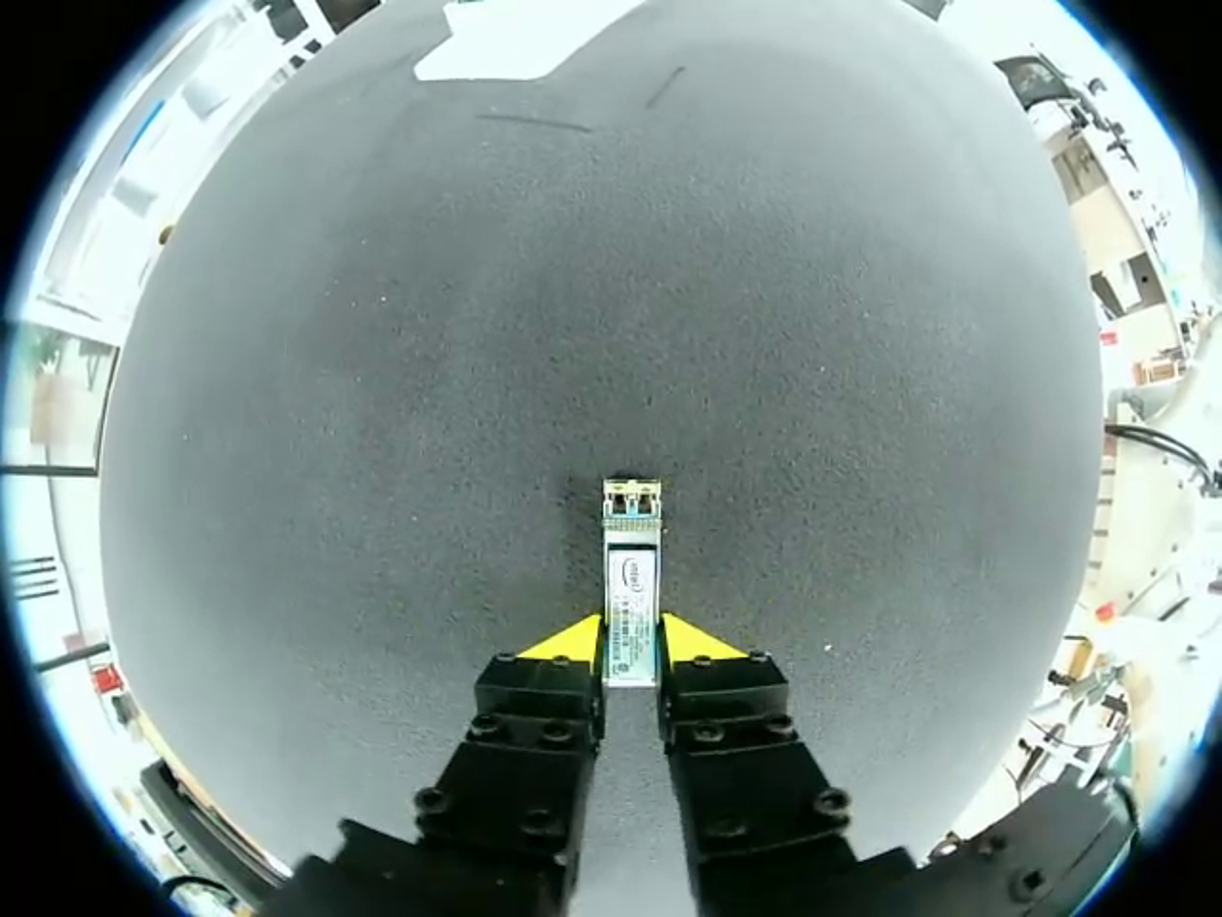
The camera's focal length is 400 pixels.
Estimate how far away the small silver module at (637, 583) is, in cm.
9.8
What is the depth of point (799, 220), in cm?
10.7
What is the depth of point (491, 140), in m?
0.107
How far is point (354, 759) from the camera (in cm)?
9.1
